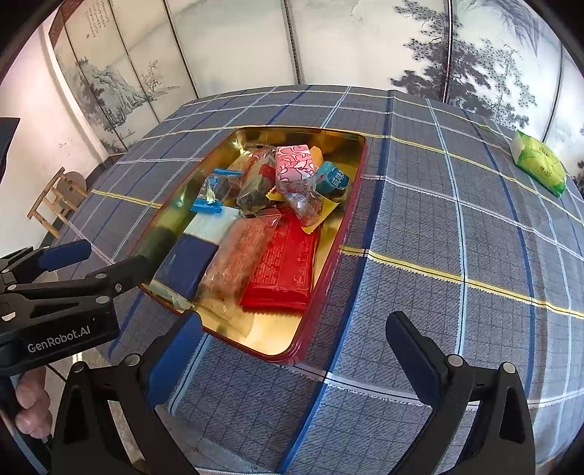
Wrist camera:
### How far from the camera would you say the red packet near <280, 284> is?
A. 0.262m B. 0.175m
B

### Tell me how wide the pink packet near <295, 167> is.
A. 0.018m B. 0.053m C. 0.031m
C

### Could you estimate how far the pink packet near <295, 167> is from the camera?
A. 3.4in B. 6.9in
B

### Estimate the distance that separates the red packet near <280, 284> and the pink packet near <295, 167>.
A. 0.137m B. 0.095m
B

